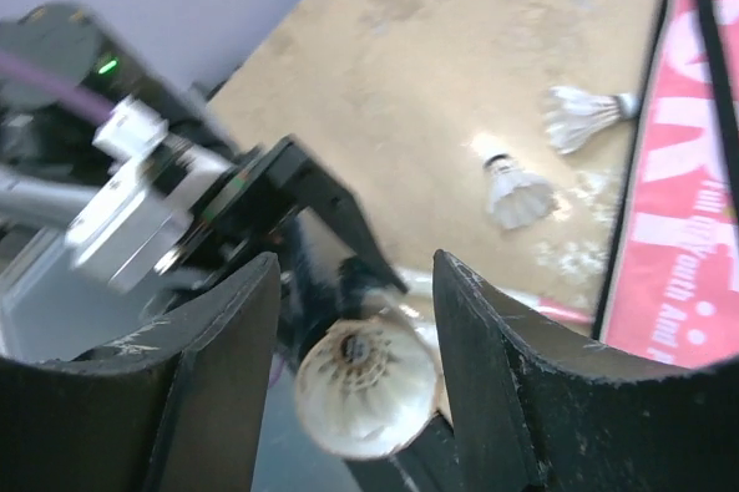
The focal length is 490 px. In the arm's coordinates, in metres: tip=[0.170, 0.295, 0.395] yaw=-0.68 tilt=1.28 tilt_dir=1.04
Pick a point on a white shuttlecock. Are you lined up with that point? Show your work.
White shuttlecock: pixel (367, 389)
Spot straight below the gripper: (531, 350)
Error right in the picture ≈ -0.036 m
Error up in the picture ≈ -0.035 m
Picture right, in the arm's axes = (cos(yaw), sin(yaw)) = (cos(-0.68), sin(-0.68)) = (0.778, -0.629)
Picture up, in the arm's axes = (-sin(yaw), cos(yaw)) = (0.629, 0.778)
Move = error right × picture right + error up × picture up = -0.036 × (0.778, -0.629) + (-0.035) × (0.629, 0.778) = (-0.050, -0.005) m
New position = tip + move = (0.170, 0.295) + (-0.050, -0.005) = (0.120, 0.290) m
Distance to move = √((-0.050)² + (-0.005)²) = 0.050 m
Lined up (within 0.02 m)? 0.050 ≥ 0.02, so no
